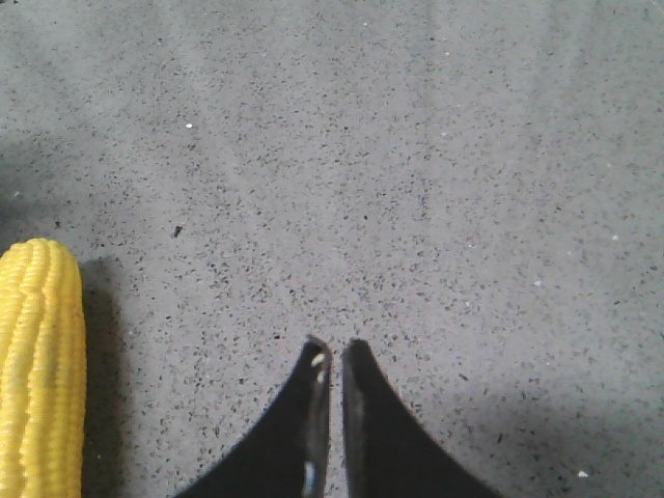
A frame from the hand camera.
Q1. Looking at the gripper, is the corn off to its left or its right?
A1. Left.

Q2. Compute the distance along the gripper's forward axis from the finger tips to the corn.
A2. 9.2cm.

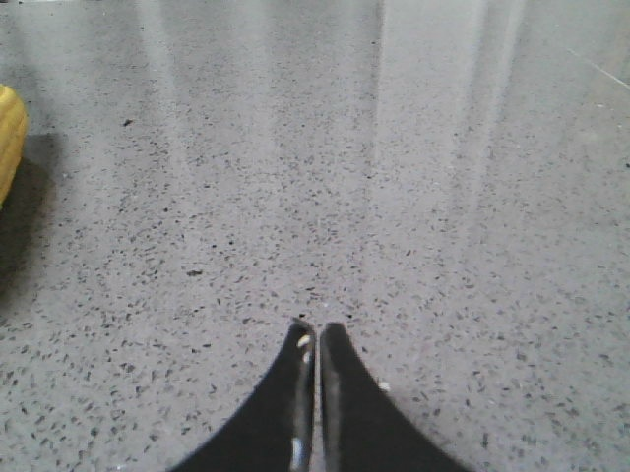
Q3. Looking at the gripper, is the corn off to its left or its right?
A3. Left.

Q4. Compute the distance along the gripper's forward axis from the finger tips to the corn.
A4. 14.4cm.

